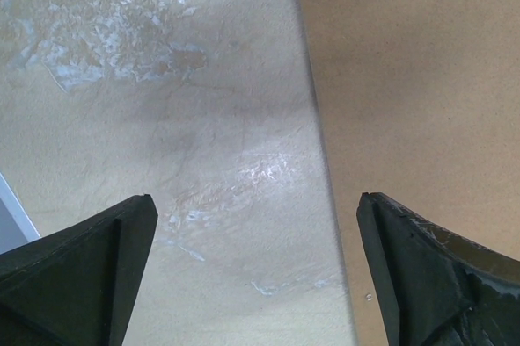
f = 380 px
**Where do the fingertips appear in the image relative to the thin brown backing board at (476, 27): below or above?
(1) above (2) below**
(2)

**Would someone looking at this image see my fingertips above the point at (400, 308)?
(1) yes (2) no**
(1)

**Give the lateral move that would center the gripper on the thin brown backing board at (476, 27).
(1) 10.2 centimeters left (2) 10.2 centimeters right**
(2)

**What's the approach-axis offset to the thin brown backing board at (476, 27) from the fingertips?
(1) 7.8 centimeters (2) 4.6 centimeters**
(1)

